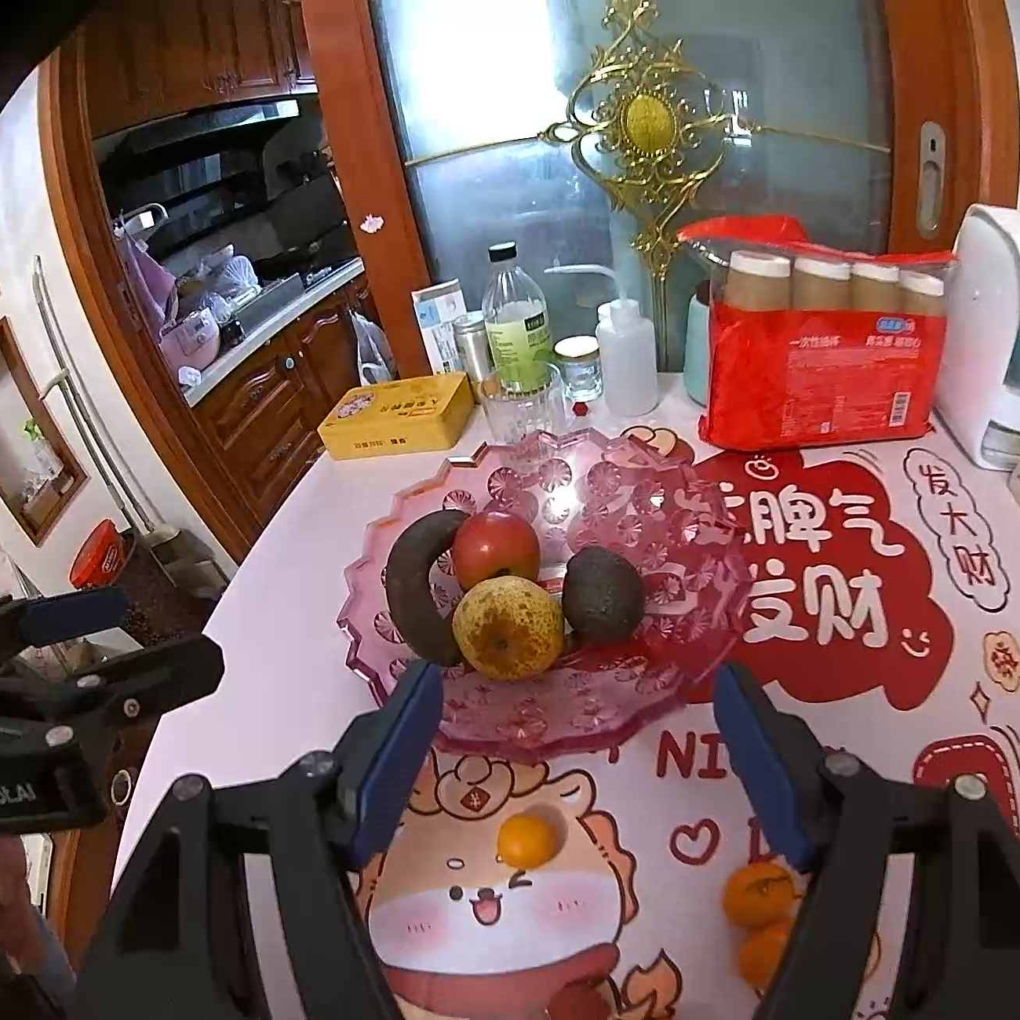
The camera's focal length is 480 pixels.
> Determine whether the dark avocado at <604, 593> is narrower than 3.7 cm. Write 1 for yes and 0 for no.
0
> I need to know which is nearer the camera, the red package at <792, 377> or the dark avocado at <604, 593>.
The dark avocado is nearer.
> Can you tell how far the red apple at <495, 543> is from the camera (centimeters)?
I'd estimate 33.1 cm.
